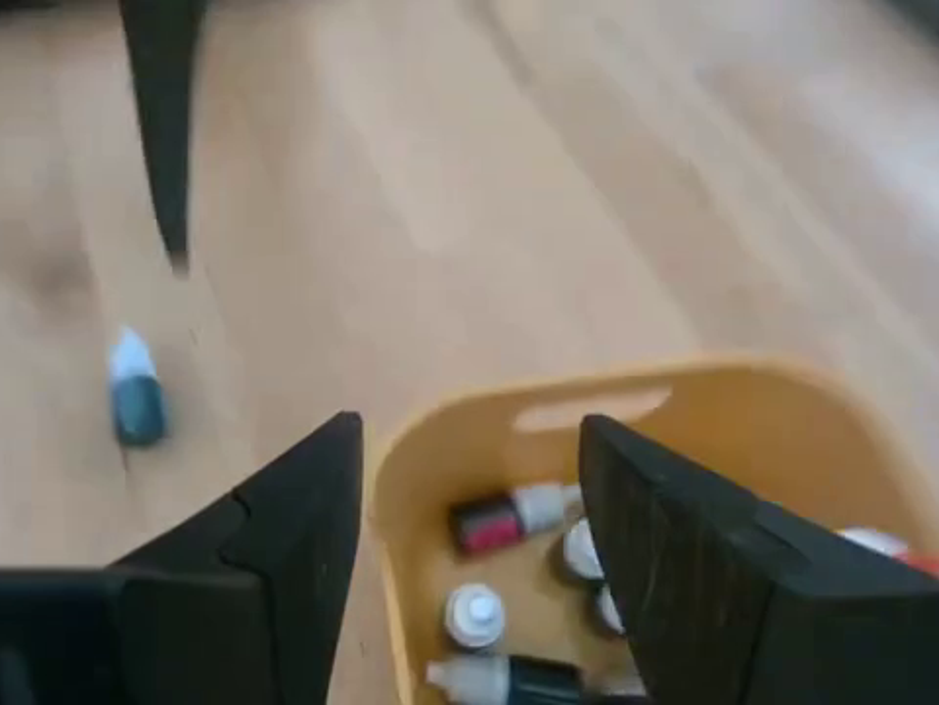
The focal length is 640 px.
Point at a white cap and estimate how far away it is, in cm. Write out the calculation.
Position in the image: (474, 606)
Edge pixels: (474, 584), (474, 649)
Apparent size = 649 − 584 = 65 px
Real size ≈ 1.8 cm
Depth = focal length × real size ÷ apparent size = 640 × 1.8 ÷ 65 = 17.7 cm
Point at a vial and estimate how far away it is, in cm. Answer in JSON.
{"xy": [495, 519], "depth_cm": 21.8}
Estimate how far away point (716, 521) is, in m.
0.071
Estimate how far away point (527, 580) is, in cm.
22.5
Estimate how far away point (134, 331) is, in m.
0.270
